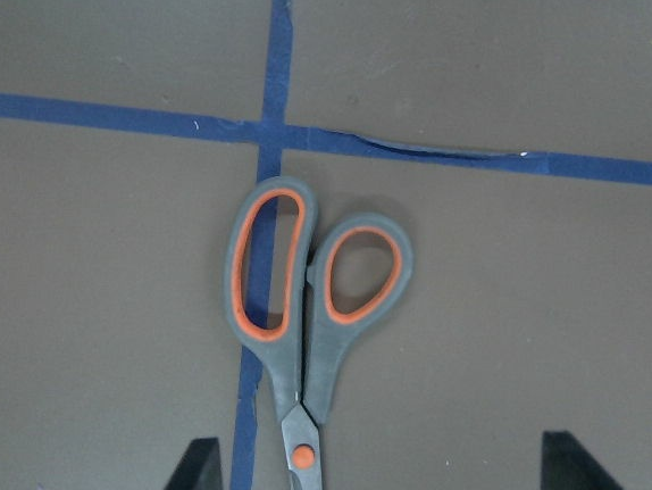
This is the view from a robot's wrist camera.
At which pixel can you see the scissors, and how far away, in mm? Format: JSON
=> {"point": [281, 358], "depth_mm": 221}
Give an estimate of the distance between the spot at pixel [319, 229] and the spot at pixel [379, 389]. [mm] A rough figure will do. Format: JSON
=> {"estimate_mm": 76}
Tell me the distance from the viewpoint to the spot at pixel [120, 404]. [mm] A rough figure will do. Format: JSON
=> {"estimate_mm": 232}
